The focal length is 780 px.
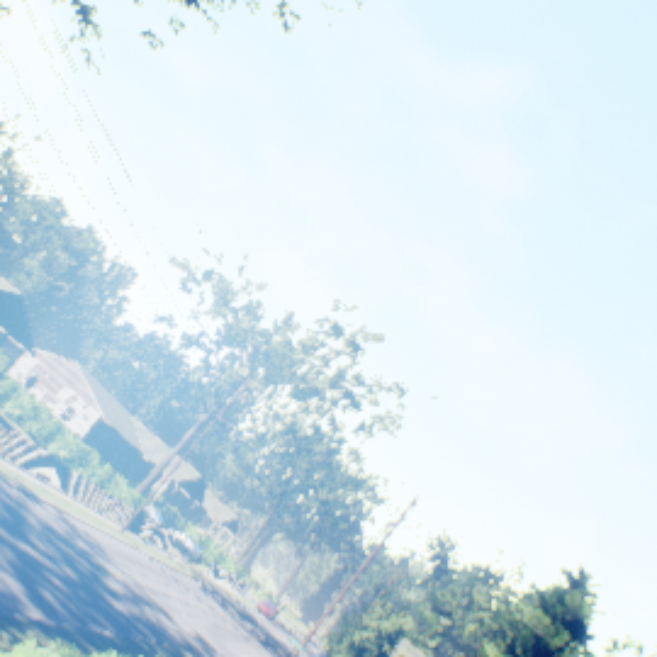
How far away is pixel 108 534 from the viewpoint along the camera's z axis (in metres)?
39.0

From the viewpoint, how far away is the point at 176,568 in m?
51.8

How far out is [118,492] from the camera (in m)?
50.3

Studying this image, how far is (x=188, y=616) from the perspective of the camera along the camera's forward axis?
3614 cm

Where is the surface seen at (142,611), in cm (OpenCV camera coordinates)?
(-698, 1036, 2761)

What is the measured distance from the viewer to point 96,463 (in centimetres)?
5141

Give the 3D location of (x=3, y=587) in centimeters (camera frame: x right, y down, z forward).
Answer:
(-739, 586, 1654)

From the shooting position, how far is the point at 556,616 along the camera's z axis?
64.2 meters

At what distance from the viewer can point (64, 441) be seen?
52142 mm

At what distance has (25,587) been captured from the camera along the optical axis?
59.0ft

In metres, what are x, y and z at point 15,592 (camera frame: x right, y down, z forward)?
(-7.29, 6.11, 16.99)

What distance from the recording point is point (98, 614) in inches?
858
